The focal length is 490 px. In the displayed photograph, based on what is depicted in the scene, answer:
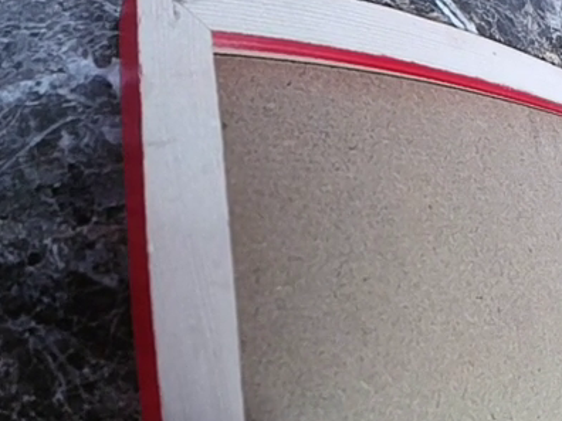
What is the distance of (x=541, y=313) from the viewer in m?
0.144

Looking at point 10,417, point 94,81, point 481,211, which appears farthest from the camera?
point 481,211

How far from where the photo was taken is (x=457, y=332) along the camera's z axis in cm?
12.5

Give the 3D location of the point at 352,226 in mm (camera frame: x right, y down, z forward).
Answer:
(17, 4, 114)

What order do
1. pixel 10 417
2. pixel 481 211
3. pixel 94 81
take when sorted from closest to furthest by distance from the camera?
pixel 10 417 < pixel 94 81 < pixel 481 211

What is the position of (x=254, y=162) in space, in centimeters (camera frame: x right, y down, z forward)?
(-0.6, -1.0, 10.5)

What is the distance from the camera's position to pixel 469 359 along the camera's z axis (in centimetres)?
12.5

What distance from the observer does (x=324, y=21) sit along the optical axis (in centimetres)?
11.4

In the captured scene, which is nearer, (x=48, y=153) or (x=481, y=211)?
(x=48, y=153)

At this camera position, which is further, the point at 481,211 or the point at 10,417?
the point at 481,211

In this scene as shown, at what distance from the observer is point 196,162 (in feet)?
0.295

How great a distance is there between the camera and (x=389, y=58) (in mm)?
123

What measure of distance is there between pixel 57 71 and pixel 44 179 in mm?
25

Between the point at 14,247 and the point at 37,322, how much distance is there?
1.6cm

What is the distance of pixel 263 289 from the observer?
0.330 ft

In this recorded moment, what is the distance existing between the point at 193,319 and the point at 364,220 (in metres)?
0.051

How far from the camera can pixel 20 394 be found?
0.082 m

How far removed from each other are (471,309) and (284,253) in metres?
0.061

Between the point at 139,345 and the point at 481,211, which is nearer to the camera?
the point at 139,345

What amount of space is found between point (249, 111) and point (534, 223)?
105 mm

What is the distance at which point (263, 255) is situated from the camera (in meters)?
0.102

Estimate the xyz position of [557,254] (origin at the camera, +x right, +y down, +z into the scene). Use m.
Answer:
(0.098, 0.013, 0.154)

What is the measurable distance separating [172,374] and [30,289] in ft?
0.112
